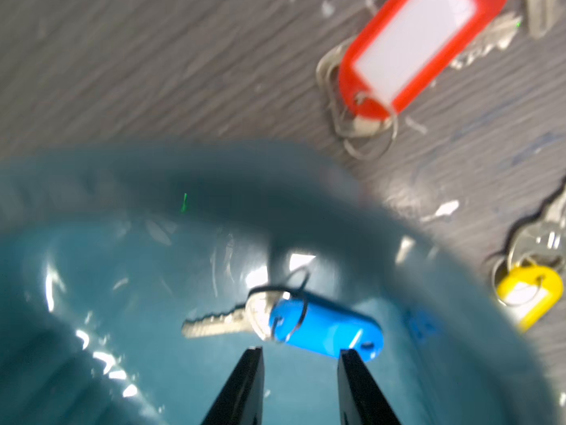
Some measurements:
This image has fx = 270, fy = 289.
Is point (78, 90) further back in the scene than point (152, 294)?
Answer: Nope.
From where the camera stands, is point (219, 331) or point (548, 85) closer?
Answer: Point (548, 85).
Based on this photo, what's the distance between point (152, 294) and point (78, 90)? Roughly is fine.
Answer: About 8 centimetres.
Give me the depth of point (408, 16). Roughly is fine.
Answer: About 6 centimetres.
